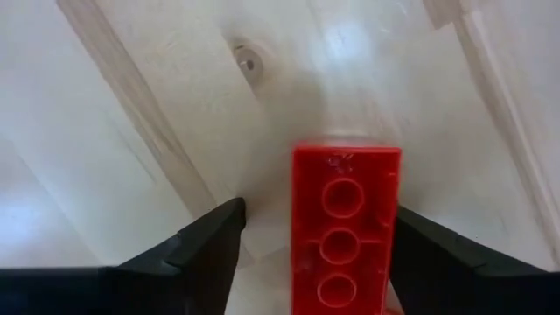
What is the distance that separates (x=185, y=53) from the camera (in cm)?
9.6

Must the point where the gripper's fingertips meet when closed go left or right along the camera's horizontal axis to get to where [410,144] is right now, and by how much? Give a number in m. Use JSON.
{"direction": "right", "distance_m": 0.036}

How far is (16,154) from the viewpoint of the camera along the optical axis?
0.10 m

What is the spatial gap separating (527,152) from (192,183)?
123 millimetres

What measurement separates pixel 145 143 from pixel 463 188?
0.12 metres

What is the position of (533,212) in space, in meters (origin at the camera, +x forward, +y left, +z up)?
(0.107, -0.096, -0.020)

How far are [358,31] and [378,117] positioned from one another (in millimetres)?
30

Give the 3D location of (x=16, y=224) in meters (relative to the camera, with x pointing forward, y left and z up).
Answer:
(0.108, 0.102, -0.025)

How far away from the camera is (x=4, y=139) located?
0.332ft

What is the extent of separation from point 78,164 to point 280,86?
0.08m

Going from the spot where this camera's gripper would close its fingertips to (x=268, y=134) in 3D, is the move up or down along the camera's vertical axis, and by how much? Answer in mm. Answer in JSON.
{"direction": "up", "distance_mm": 28}

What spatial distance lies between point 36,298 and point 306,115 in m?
0.08

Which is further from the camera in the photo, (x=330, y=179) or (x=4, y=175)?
(x=4, y=175)

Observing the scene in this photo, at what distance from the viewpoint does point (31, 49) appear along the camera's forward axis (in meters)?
0.10

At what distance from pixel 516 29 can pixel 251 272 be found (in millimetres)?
128

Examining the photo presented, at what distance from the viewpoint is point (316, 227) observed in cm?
8.1

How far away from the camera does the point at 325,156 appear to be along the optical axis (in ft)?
0.25

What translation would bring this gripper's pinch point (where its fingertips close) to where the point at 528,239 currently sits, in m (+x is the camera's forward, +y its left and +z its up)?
(0.000, -0.086, -0.012)

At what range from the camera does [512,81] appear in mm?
98

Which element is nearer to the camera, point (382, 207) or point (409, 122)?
point (382, 207)

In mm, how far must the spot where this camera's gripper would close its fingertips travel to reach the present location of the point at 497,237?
75

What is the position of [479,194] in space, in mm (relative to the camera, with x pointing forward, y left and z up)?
(106, -74, -13)

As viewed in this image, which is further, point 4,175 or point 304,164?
point 4,175

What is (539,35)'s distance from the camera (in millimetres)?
95

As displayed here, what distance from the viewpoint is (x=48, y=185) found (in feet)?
0.34
